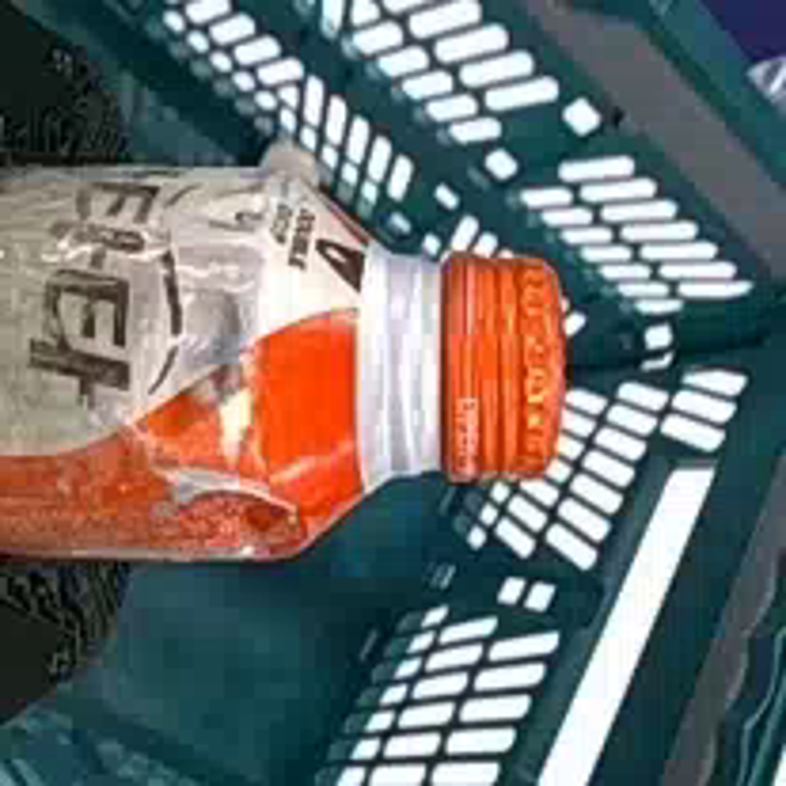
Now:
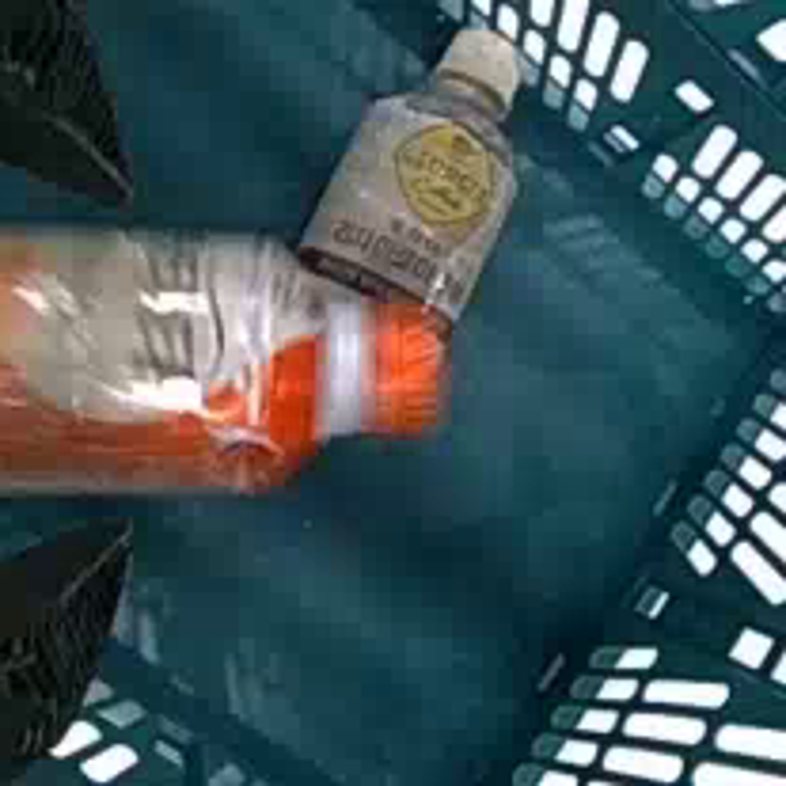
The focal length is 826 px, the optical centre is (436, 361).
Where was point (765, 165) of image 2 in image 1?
[499, 243]
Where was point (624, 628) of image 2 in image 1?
[423, 598]
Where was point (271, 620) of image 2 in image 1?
[136, 621]
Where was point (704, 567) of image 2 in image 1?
[477, 543]
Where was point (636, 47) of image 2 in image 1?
[404, 161]
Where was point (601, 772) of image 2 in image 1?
[412, 701]
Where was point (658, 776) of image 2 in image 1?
[451, 690]
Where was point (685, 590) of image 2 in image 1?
[465, 562]
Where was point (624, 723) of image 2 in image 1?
[426, 663]
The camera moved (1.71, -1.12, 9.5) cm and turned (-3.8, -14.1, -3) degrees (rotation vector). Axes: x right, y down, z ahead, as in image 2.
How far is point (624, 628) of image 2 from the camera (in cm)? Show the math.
In image 1: (423, 598)
Lens distortion: small
Corrected for the turn = (423, 598) rotated by (3.8, 14.1, 3) degrees = (617, 549)
Shift in y = 549 − 628 = -79 px
Pixels from centre = 549 − 361 = 188 px
Depth = (focal length × move down − pixels from centre × move ahead) ÷ shift = (826 × (-1.12) − 188 × 9.5) ÷ (-79) = (-925.12 − 1786) ÷ (-79) = -2711.12 ÷ (-79) = 34.3 cm
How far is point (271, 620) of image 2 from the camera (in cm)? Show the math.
In image 1: (136, 621)
Lens distortion: small
Corrected for the turn = (136, 621) rotated by (3.8, 14.1, 3) degrees = (344, 539)
Shift in y = 539 − 620 = -81 px
Pixels from centre = 539 − 361 = 178 px
Depth = (focal length × move down − pixels from centre × move ahead) ÷ shift = (826 × (-1.12) − 178 × 9.5) ÷ (-81) = (-925.12 − 1691) ÷ (-81) = -2616.12 ÷ (-81) = 32.3 cm
